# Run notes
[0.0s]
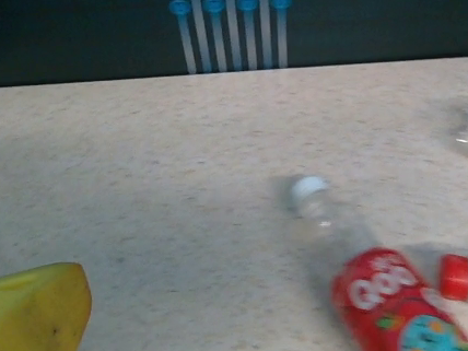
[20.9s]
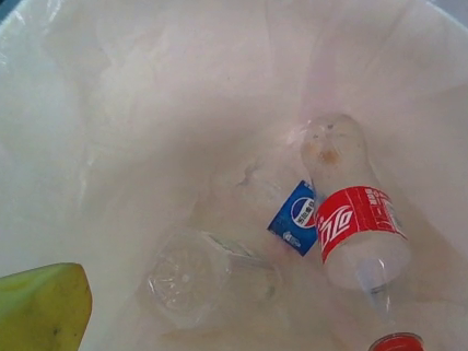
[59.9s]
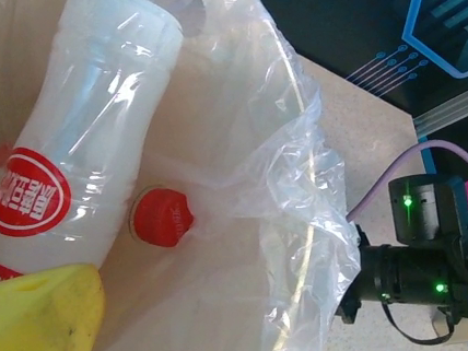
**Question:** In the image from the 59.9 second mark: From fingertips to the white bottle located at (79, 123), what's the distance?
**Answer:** About 0.137 m

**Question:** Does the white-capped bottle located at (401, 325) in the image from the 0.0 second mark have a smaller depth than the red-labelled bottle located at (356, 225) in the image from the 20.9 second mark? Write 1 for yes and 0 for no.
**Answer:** 1

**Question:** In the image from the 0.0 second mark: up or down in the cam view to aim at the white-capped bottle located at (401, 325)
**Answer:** Down

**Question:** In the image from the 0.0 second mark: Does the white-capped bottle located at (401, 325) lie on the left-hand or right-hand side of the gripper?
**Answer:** Right

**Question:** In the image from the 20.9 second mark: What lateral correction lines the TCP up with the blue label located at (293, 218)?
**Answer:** 0.004 m left

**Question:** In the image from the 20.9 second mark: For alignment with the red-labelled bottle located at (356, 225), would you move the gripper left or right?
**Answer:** Right

